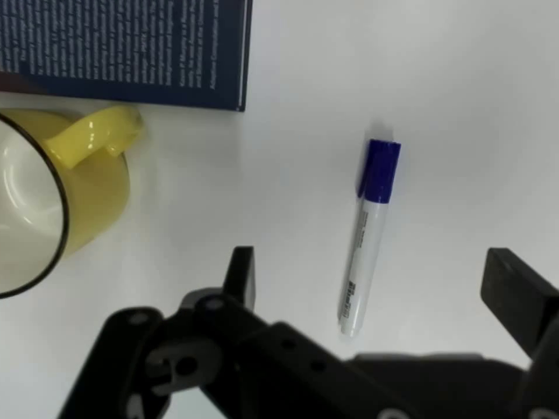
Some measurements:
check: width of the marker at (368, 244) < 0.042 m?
Yes
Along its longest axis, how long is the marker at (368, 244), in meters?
0.138
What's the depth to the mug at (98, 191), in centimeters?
23.1
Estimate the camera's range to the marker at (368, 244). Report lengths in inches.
10.6
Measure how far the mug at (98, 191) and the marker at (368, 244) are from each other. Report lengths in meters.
0.161
